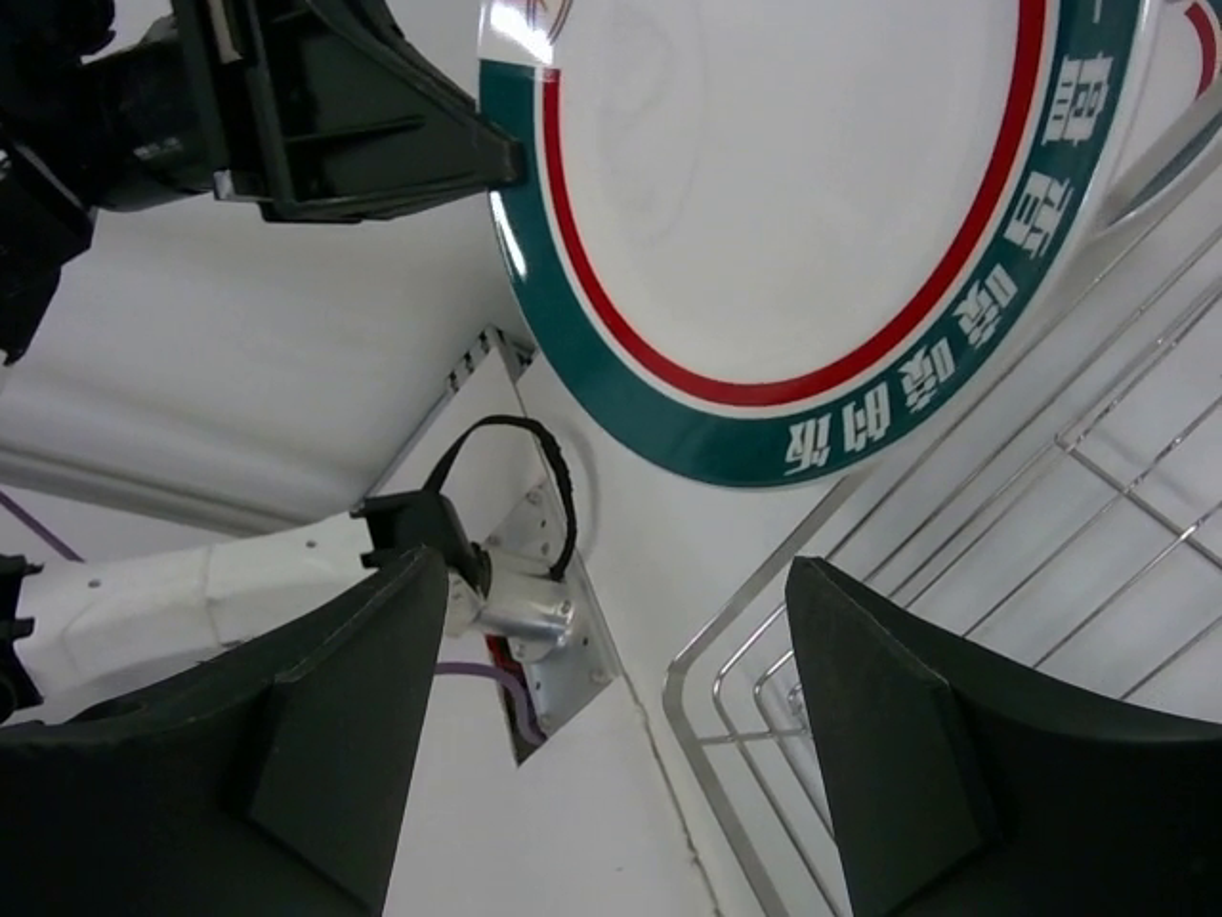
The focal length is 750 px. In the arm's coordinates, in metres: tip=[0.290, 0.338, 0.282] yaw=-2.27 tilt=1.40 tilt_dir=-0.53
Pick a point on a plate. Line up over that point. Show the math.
Plate: at (787, 218)
Going straight down, the gripper lands at: (1065, 724)
Gap right in the picture ≈ 0.034 m, ignoring height (the point only appears left of the landing spot because of the viewpoint)
Gap up in the picture ≈ 0.093 m
Picture right, in the arm's axes = (cos(yaw), sin(yaw)) = (cos(-2.27), sin(-2.27)) = (-0.644, -0.765)
Picture up, in the arm's axes = (-sin(yaw), cos(yaw)) = (0.765, -0.644)
Move = gap right · picture right + gap up · picture up = 0.034 · (-0.644, -0.765) + 0.093 · (0.765, -0.644) = (0.049, -0.086) m
Target = tip + move = (0.290, 0.338) + (0.049, -0.086) = (0.339, 0.252) m
Length of the move = √(0.049² + (-0.086)²) = 0.099 m
Lined up before the move (within 0.02 m)? 0.099 ≥ 0.02, so no
